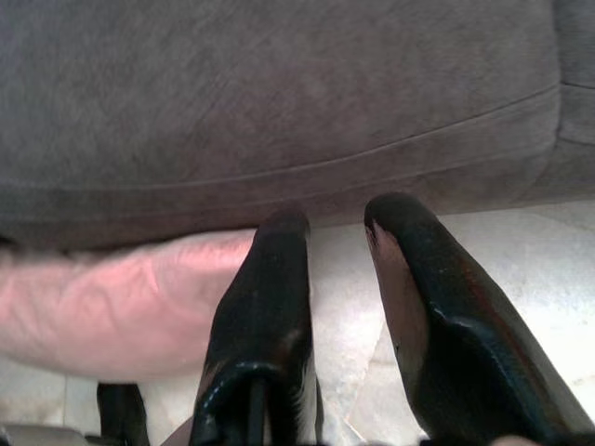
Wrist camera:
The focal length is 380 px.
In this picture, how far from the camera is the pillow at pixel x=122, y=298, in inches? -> About 14.9 inches.
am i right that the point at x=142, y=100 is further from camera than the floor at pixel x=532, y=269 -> No
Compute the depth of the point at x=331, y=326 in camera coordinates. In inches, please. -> 24.5 inches or so.
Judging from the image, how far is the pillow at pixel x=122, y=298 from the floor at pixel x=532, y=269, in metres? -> Estimated: 0.604 metres.
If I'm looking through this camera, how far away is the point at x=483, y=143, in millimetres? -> Somewhere near 294 millimetres.
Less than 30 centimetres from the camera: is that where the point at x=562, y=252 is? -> No
